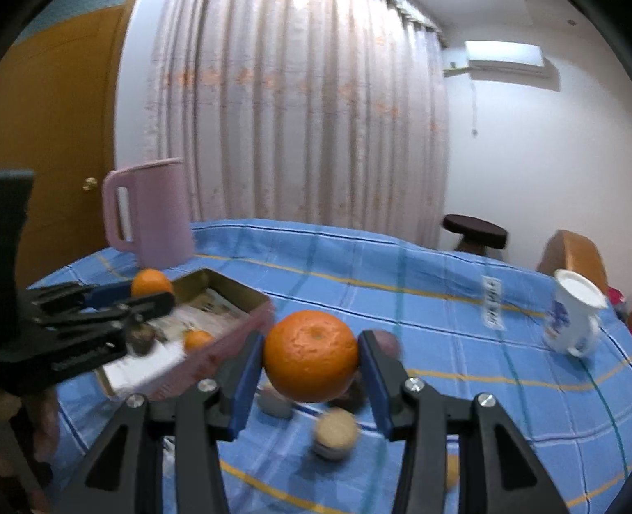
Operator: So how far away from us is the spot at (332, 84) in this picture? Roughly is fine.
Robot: Maybe 1.2 m.
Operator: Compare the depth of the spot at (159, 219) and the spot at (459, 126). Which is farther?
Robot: The spot at (459, 126) is the more distant one.
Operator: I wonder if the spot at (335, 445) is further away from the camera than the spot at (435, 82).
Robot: Nope.
